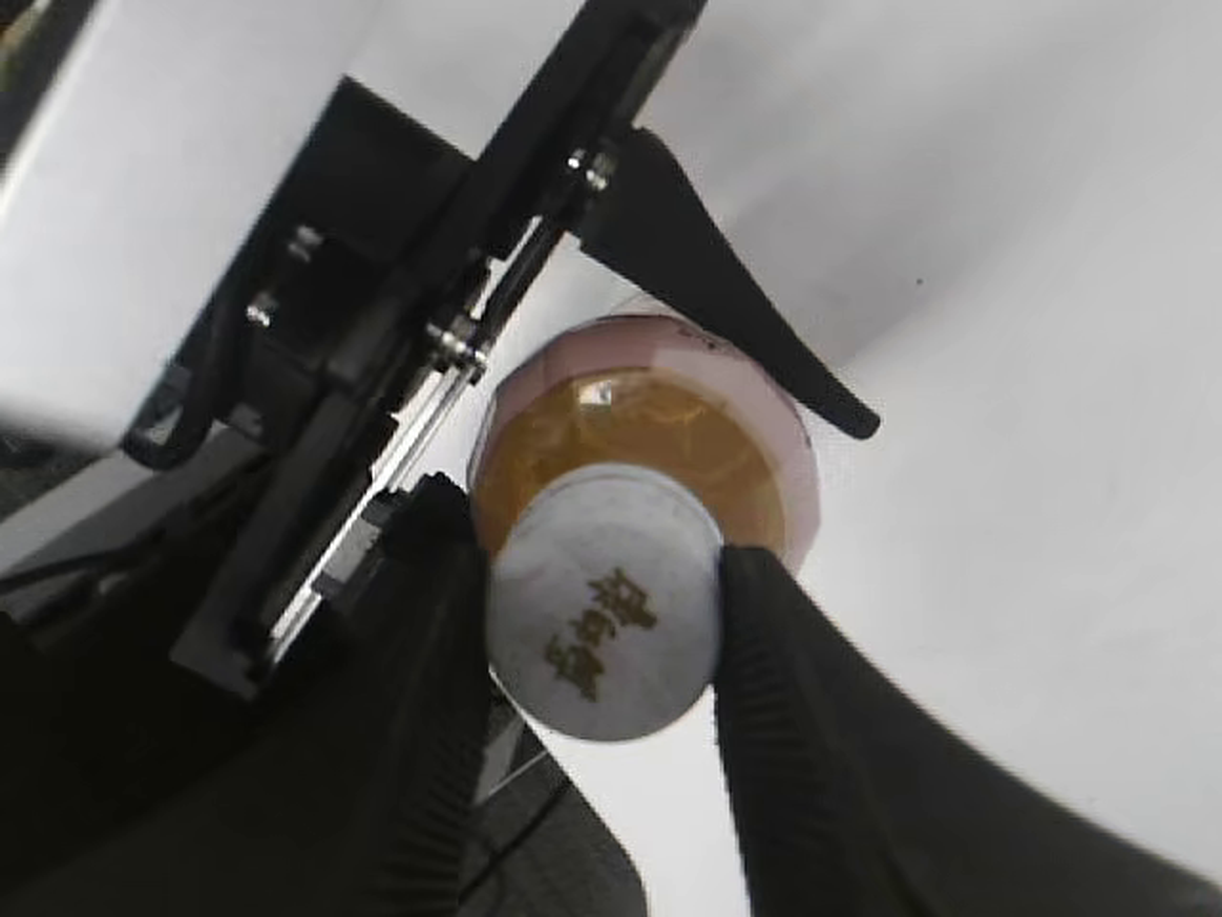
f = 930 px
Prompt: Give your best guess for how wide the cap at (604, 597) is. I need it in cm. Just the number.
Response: 2.7

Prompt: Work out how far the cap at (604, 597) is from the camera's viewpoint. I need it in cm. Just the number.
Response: 10.8

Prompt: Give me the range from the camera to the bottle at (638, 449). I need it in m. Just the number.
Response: 0.145

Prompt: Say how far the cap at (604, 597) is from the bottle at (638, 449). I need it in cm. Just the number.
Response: 4.0

